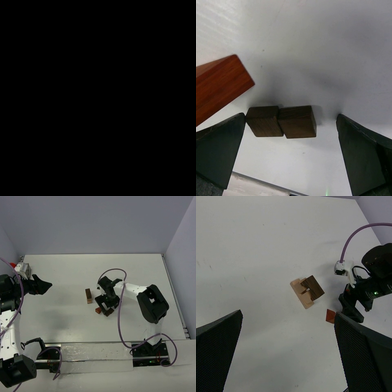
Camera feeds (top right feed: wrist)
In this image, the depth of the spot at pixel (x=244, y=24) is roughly 10.1 cm.
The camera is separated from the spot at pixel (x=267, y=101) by 14.6 cm.
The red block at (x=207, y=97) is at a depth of 11.4 cm.
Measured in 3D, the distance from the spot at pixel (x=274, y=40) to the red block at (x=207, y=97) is 6.2 cm.
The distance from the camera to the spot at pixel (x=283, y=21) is 9.6 cm.
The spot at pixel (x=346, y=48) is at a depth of 10.3 cm.
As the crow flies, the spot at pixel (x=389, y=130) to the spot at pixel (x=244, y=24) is 15.6 cm.
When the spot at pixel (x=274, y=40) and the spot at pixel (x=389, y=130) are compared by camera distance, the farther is the spot at pixel (x=389, y=130).
